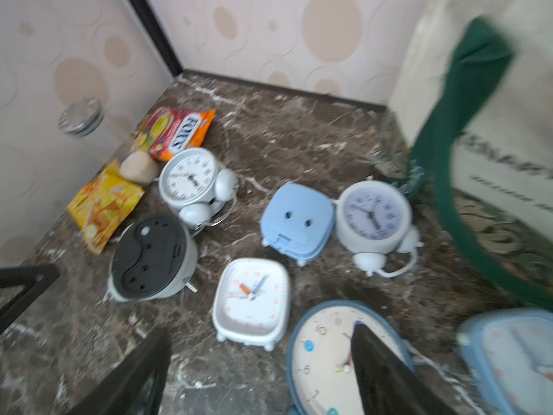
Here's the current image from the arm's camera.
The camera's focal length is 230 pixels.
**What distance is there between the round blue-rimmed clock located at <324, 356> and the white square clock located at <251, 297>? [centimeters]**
Around 9.9 centimeters.

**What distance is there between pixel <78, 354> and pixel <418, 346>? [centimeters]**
Around 46.1 centimeters.

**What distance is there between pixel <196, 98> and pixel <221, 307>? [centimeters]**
Around 45.1 centimeters.

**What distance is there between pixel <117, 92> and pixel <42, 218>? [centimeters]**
Around 31.7 centimeters.

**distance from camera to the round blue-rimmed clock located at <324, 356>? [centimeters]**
Around 25.5 centimeters.

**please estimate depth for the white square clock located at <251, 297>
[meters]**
Around 0.286 meters.

